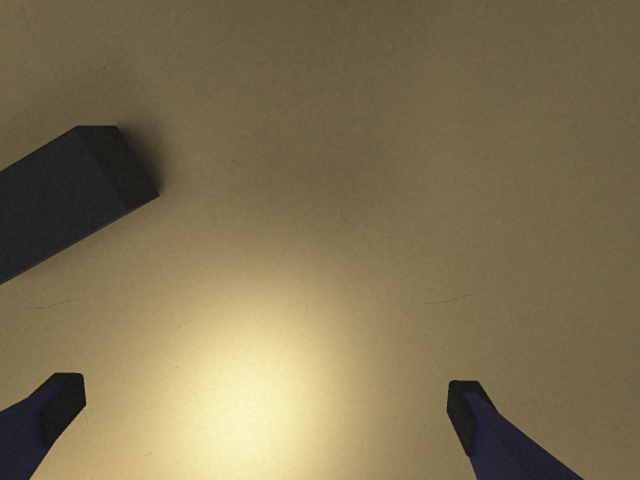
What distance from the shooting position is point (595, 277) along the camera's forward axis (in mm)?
206

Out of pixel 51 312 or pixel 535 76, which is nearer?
pixel 535 76

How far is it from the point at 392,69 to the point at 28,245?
151 mm

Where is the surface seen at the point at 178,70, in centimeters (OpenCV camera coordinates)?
(-5.6, -6.7, 18.5)

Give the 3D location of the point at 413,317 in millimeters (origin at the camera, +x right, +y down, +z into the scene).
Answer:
(42, 35, 210)

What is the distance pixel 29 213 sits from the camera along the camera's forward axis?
16.4 cm

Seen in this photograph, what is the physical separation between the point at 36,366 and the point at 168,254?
85 mm

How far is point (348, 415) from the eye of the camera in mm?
222

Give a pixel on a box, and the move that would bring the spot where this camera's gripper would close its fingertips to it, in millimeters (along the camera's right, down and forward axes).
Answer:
[30, 211], offset (-88, -50, 41)

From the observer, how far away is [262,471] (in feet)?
0.754

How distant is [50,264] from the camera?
204mm

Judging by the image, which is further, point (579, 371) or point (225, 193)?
point (579, 371)

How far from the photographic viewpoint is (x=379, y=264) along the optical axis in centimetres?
20.4

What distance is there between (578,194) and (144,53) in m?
0.186

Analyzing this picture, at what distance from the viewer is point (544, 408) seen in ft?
0.728

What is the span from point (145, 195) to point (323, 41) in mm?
92

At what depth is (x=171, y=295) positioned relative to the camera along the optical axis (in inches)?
8.17
